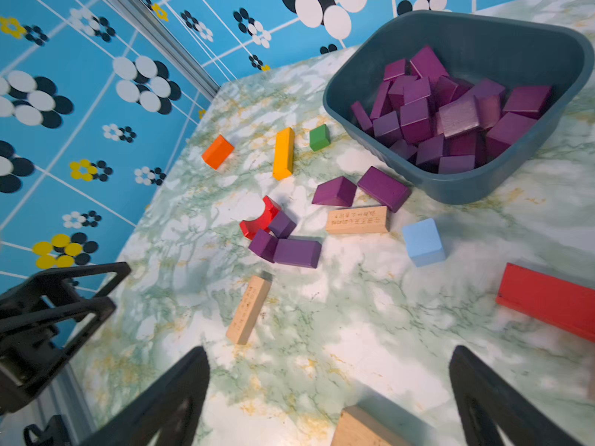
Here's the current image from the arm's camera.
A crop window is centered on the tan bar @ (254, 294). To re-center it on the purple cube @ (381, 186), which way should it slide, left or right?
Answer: right
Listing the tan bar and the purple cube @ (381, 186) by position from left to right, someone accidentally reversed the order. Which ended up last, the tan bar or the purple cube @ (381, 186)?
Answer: the tan bar
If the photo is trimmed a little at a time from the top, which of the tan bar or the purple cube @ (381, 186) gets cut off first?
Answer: the purple cube
